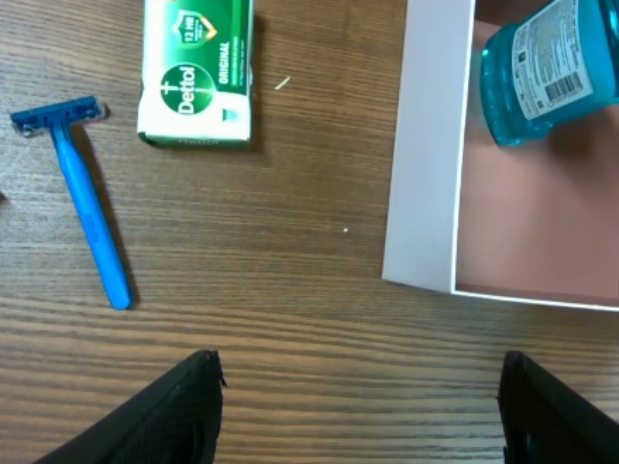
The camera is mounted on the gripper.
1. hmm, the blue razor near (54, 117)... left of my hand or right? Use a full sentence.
The blue razor near (54, 117) is positioned to the gripper's left.
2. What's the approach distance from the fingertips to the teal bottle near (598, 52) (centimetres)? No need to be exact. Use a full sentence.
The forward offset of the teal bottle near (598, 52) from the gripper's fingertips along the tool axis is 16 centimetres.
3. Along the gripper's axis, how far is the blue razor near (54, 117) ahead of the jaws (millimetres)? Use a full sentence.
The axial distance from the jaws to the blue razor near (54, 117) is 160 millimetres.
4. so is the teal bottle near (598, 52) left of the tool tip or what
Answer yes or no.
No
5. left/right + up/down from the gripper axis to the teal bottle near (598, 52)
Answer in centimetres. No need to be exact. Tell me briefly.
You'd move 12 centimetres to the right and 4 centimetres up.
